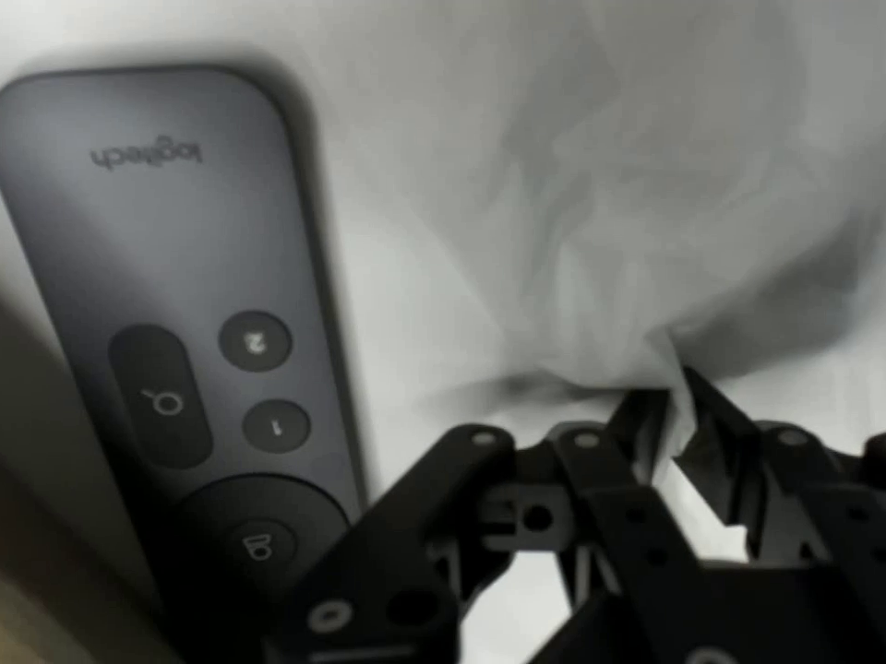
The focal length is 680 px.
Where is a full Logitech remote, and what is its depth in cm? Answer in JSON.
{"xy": [173, 239], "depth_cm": 11.9}
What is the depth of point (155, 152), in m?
0.113
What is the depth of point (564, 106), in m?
0.132
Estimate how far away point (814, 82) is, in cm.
14.2
